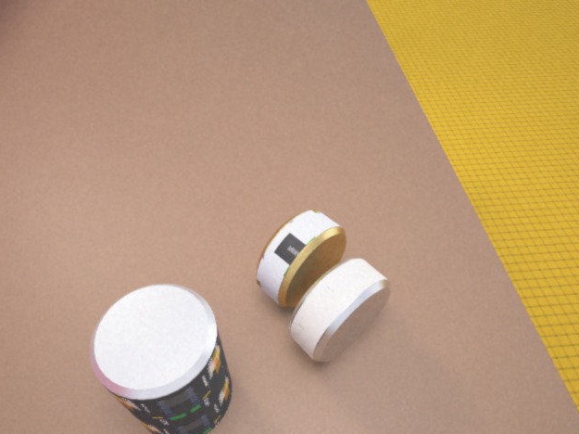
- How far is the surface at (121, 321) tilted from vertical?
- About 90 deg
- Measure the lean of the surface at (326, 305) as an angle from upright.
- About 58 deg
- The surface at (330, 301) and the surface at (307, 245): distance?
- About 5 centimeters
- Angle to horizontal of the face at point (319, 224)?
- About 17 deg
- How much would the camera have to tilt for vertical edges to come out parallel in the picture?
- About 48 deg
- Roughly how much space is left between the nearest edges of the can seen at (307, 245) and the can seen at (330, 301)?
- About 2 centimeters
